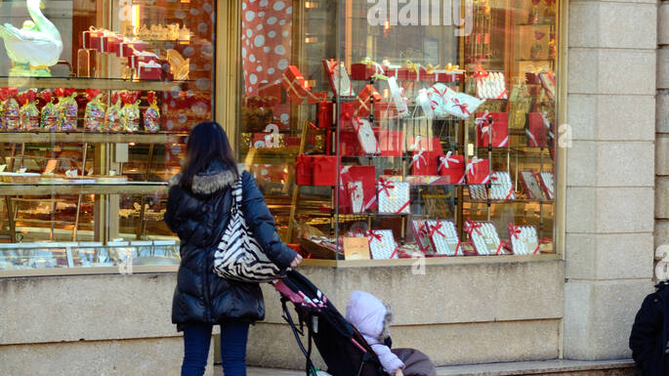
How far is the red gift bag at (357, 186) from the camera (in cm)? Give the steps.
Edge pixels: (357, 165), (357, 213)
Physical size ≈ 31.6 cm
Apparent size = 213 - 165 = 48 px
Focal length ≈ 2020 px
Distance = focal length · physical size / apparent size = 2020 · 31.6 / 48 = 1329.8 cm
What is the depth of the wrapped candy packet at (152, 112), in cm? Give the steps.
Edge pixels: (152, 91), (152, 133)
Physical size ≈ 25.9 cm
Apparent size = 133 - 91 = 42 px
Distance = focal length · physical size / apparent size = 2020 · 25.9 / 42 = 1245.7 cm
